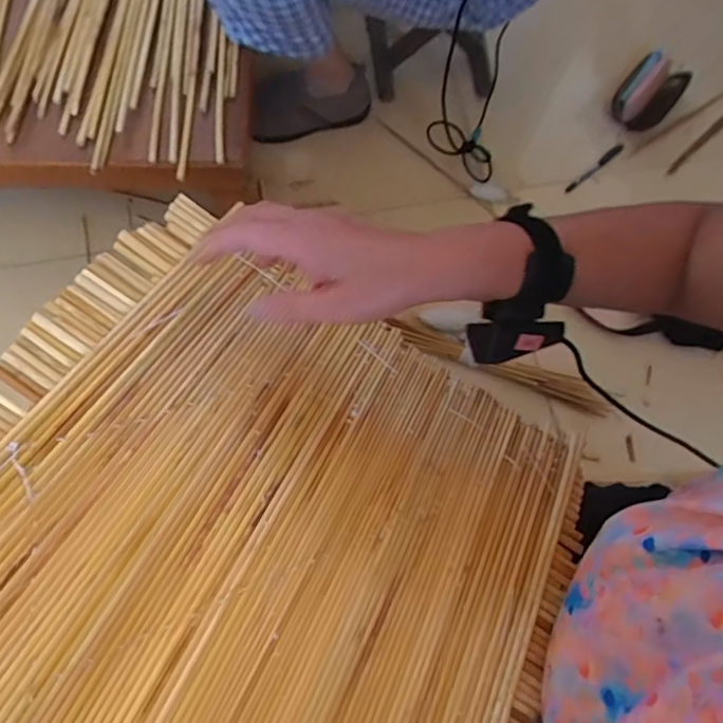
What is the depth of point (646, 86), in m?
1.095
